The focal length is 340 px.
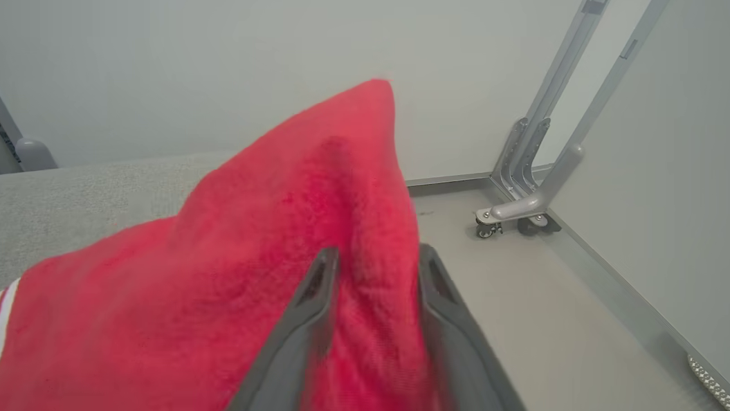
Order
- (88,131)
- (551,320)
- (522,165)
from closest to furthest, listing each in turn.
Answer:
(88,131)
(551,320)
(522,165)

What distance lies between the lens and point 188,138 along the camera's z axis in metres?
0.58

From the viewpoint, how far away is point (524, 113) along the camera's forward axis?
82.4cm

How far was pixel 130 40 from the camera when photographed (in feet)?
1.55

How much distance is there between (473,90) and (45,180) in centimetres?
71.0

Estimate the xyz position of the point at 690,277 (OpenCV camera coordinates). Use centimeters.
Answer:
(48.8, 10.8, 48.1)

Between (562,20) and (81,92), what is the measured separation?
2.758ft

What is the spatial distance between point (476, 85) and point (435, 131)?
12.4 cm

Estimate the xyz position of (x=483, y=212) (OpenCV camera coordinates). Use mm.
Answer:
(274, 17, 786)

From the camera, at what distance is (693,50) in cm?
44.4

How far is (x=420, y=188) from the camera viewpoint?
0.90 meters

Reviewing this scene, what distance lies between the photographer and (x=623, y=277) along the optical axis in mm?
588

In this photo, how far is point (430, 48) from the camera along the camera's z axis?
0.64 m

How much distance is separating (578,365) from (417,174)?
1.670 ft

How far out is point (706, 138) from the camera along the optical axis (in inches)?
17.35

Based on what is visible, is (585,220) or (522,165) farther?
(522,165)

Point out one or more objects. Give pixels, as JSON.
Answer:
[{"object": "garment", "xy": [205, 307]}]

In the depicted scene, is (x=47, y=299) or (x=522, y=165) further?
(x=522, y=165)
